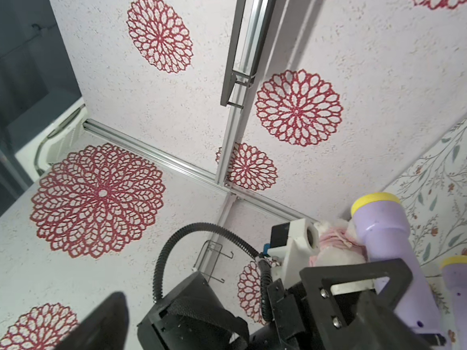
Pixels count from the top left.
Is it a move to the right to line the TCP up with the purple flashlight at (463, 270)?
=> Yes
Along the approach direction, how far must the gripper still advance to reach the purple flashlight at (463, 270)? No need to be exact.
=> 17 cm more.
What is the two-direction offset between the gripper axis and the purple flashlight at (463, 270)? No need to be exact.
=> It's 27 cm to the right and 17 cm down in the gripper's frame.
